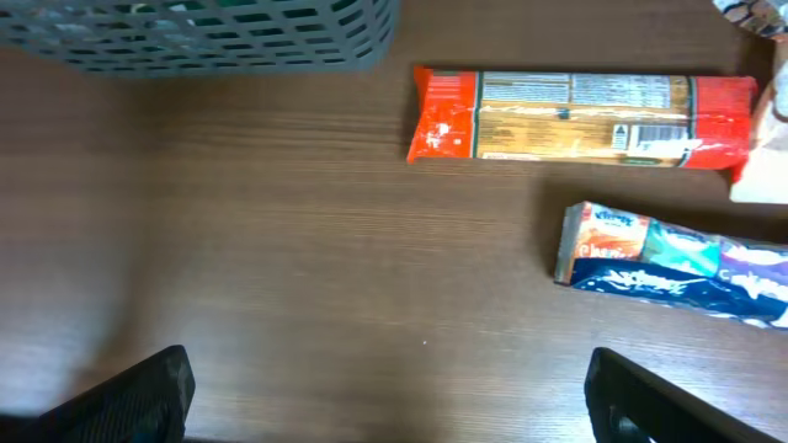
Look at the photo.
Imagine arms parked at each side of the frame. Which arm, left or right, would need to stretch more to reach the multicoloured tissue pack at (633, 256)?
left
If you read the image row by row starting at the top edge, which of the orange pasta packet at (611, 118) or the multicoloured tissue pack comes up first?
the orange pasta packet
